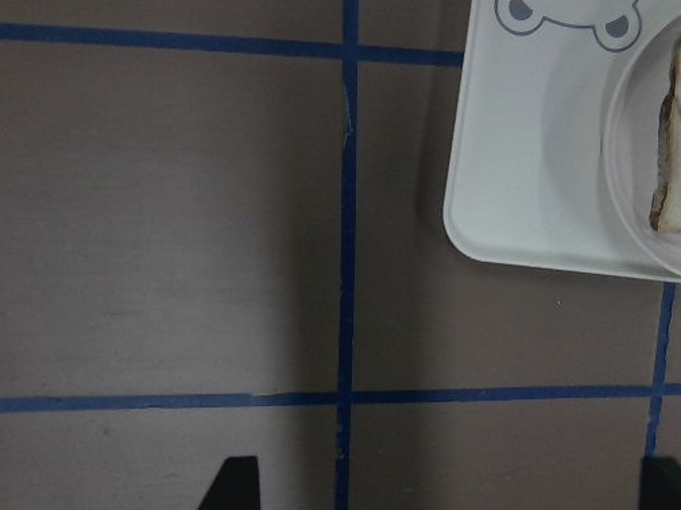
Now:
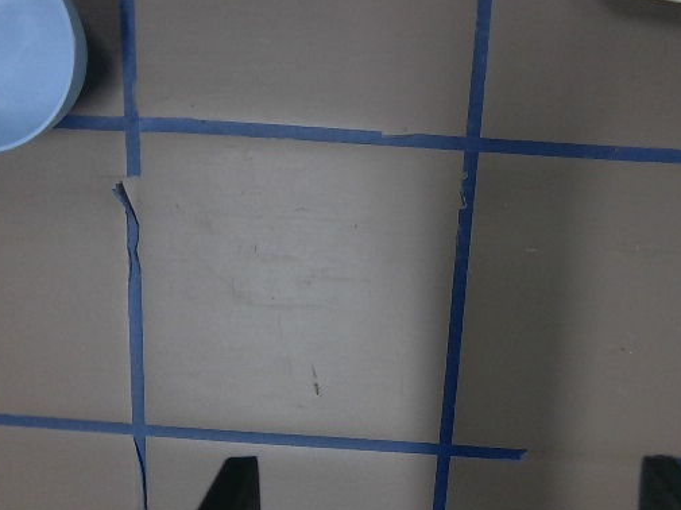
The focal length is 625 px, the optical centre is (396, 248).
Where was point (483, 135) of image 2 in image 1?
[354, 389]
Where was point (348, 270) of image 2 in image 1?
out of view
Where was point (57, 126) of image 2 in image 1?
out of view
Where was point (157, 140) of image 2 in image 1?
[6, 422]
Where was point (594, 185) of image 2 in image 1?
[463, 425]
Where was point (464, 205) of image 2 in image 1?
[340, 455]
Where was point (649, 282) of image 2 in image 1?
[521, 507]
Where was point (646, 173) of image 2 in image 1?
[511, 410]
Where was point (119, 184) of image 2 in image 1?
out of view
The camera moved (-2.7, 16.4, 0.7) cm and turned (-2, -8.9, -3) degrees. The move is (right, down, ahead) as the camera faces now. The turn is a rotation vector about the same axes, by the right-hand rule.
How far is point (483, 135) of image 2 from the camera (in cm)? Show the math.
In image 1: (354, 389)
Lens distortion: small
Corrected for the turn = (354, 389) rotated by (2, 8.9, 3) degrees = (444, 366)
Disparity in y = 366 - 135 = 231 px
Pixels from centre = 366 - 248 = 118 px
Depth = (focal length · move down - pixels from centre · move ahead) / disparity = (625 · 16.4 - 118 · 0.7) / 231 = (10250 - 82.6) / 231 = 10167.4 / 231 = 44.0 cm
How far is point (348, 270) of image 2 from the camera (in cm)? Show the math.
In image 1: out of view, so can't triangulate
Depth ≈ 46.3 cm
